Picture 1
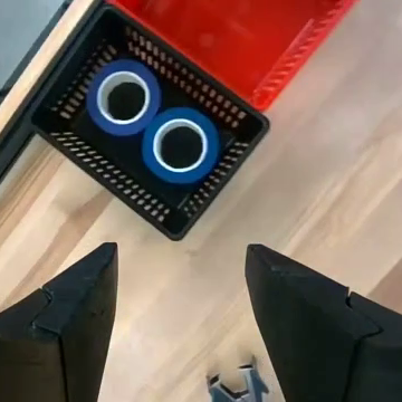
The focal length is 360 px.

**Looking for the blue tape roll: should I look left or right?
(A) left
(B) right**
A

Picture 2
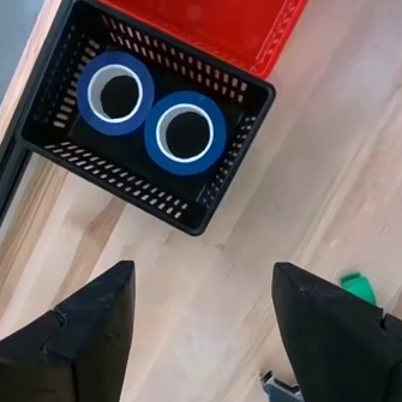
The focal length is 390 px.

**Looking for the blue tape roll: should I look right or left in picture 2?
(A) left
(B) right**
A

